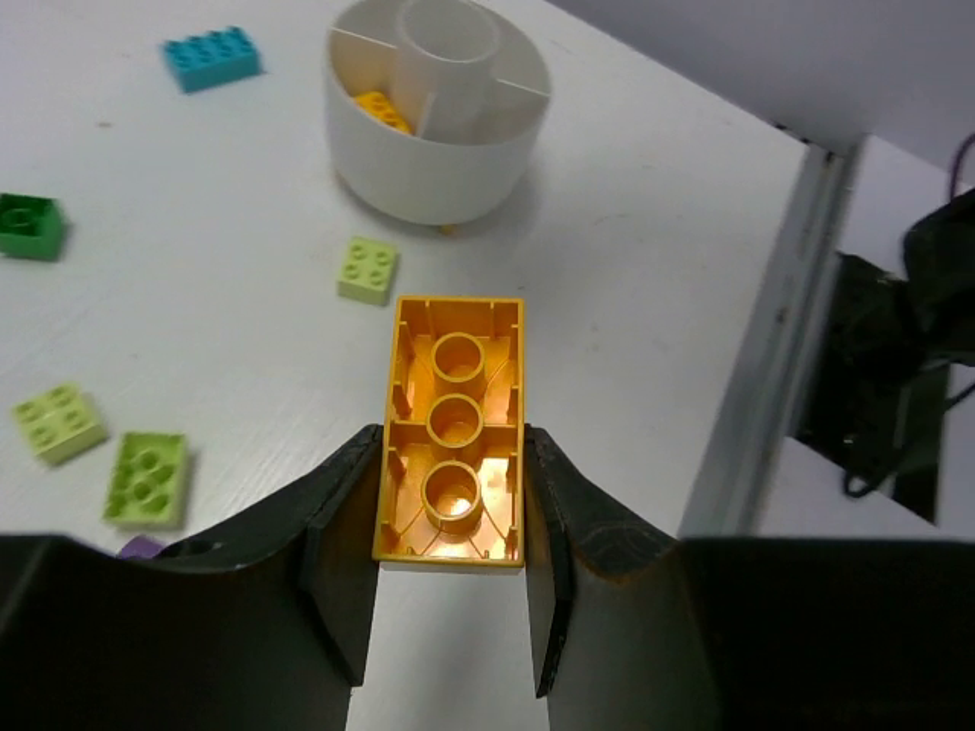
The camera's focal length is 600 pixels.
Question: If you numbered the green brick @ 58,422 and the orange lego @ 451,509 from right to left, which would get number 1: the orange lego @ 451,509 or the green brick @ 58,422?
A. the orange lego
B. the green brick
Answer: A. the orange lego

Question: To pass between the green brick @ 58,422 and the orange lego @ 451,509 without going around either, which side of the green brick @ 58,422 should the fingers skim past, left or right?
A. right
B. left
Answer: A. right

